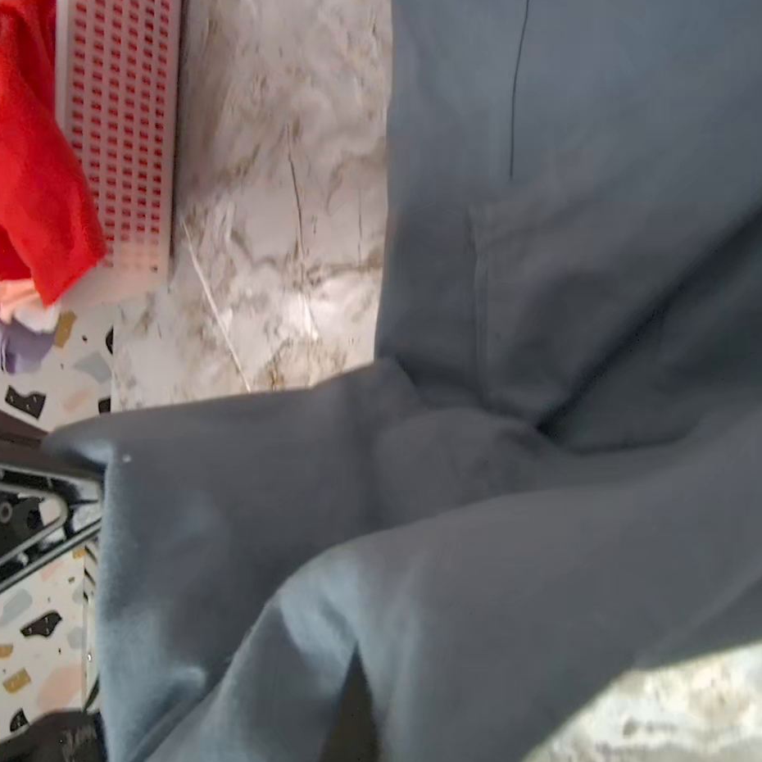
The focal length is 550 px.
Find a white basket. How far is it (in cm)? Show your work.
Position in the image: (117, 2)
Edges: (57, 85), (176, 88)
Size in pixels = √((176 - 57)² + (88 - 85)²) = 119 px
True size ≈ 9.9 cm
Distance = focal length · true size / size in pixels = 550 · 9.9 / 119 = 45.8 cm
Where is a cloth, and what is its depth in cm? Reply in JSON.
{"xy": [8, 197], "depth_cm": 39.1}
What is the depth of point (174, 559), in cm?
15.1
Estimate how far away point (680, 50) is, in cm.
20.4
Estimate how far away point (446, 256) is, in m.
0.284
